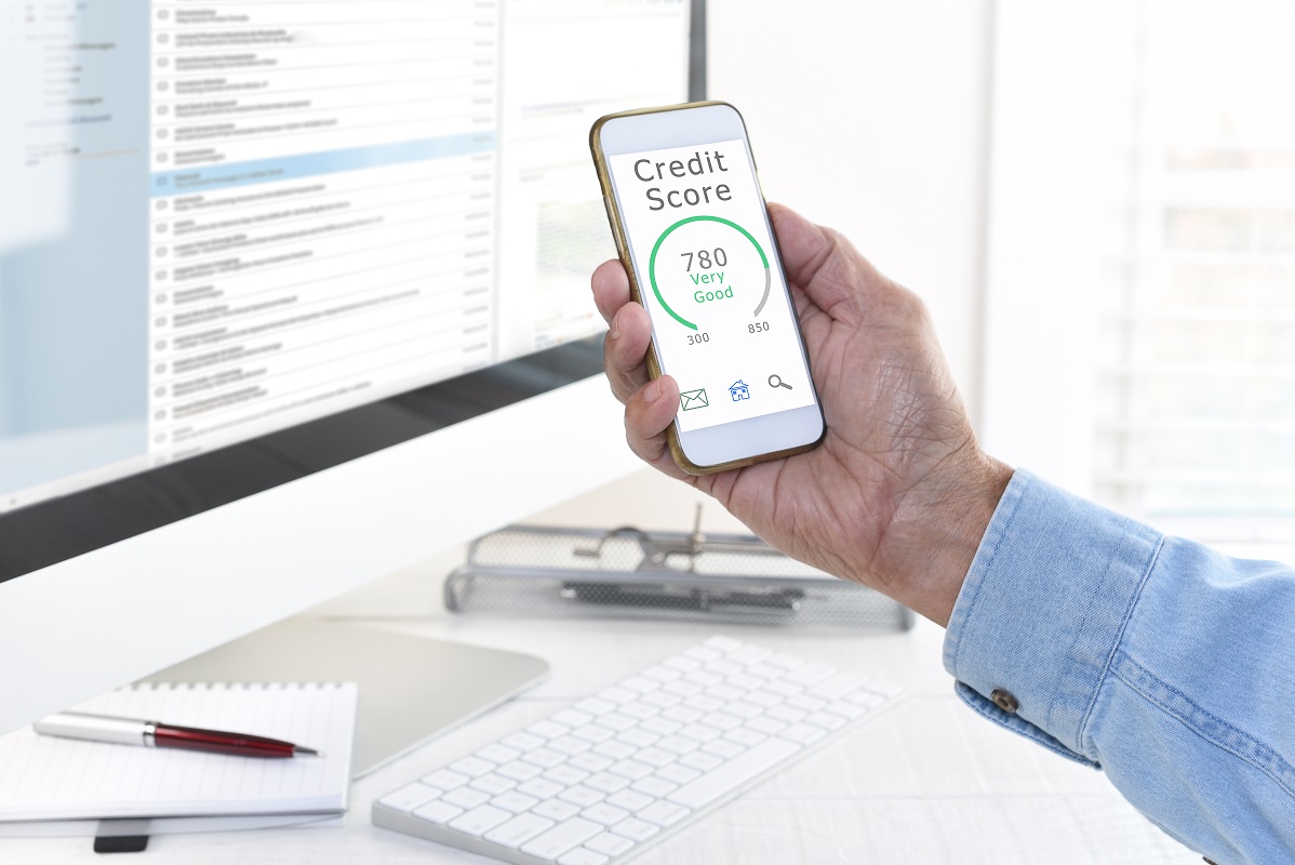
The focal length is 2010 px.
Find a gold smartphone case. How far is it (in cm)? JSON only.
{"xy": [639, 296], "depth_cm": 80.7}
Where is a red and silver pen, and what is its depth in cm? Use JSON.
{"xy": [163, 735], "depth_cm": 84.8}
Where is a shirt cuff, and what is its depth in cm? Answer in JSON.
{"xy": [1045, 613], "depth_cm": 75.4}
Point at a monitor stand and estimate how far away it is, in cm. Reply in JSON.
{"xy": [381, 674], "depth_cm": 95.9}
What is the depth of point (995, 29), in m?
1.181
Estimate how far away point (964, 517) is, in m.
0.809
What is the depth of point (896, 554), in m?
0.820
